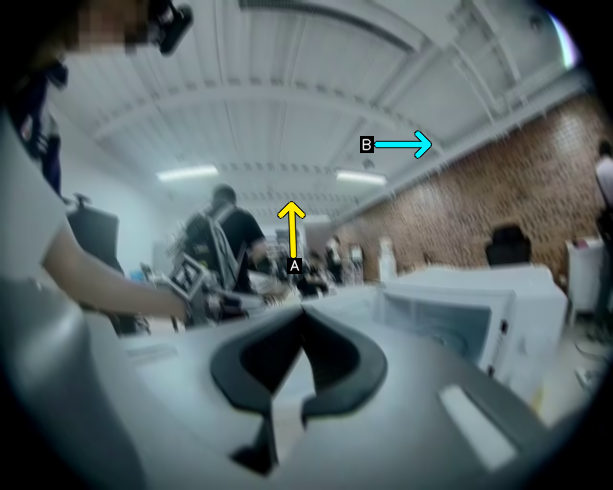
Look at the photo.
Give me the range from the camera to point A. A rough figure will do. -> About 4.7 metres
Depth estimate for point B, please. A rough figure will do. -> About 1.8 metres
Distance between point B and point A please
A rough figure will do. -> About 3.9 metres
